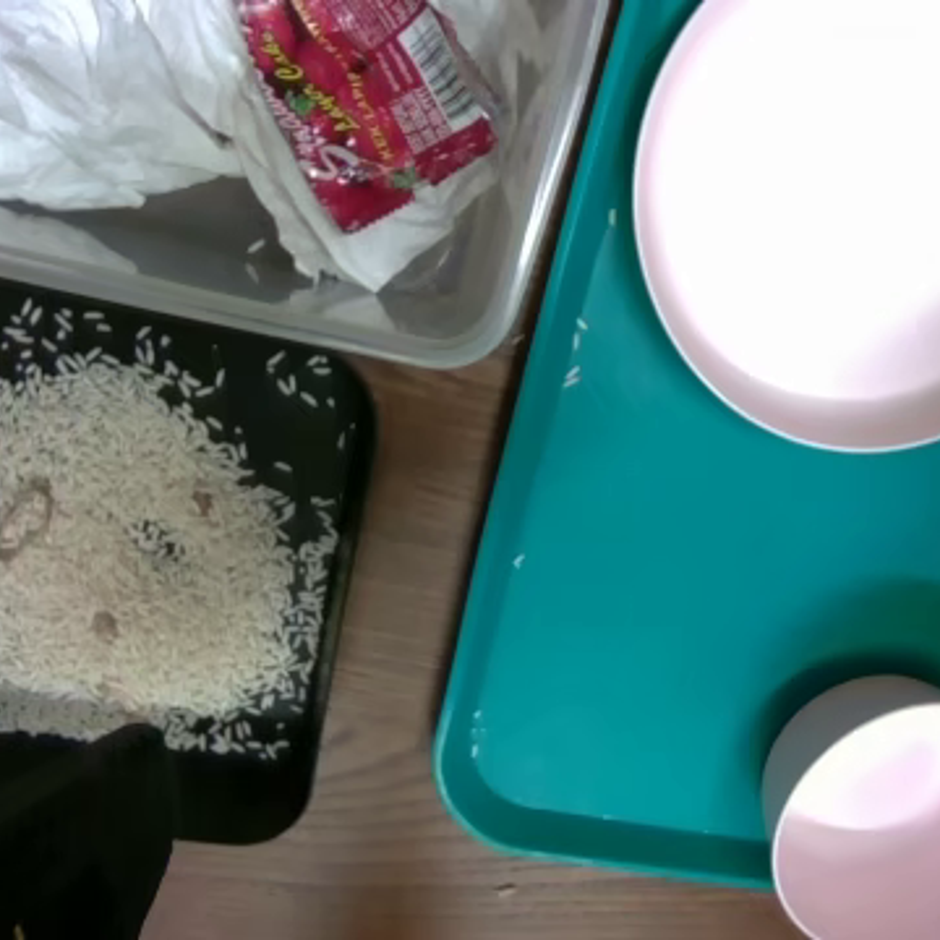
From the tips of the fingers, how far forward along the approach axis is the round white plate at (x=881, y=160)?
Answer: 26.7 centimeters
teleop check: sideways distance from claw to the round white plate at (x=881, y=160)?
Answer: right 11.2 centimeters
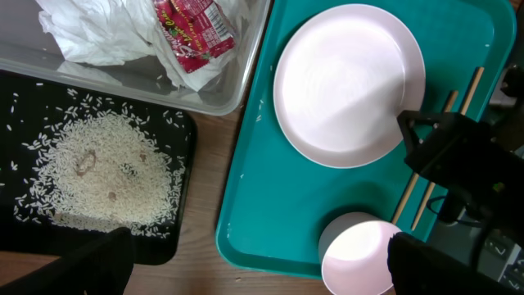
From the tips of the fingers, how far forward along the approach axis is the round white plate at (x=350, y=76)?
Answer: 26.0 centimeters
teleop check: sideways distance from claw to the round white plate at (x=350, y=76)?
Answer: right 10.7 centimeters
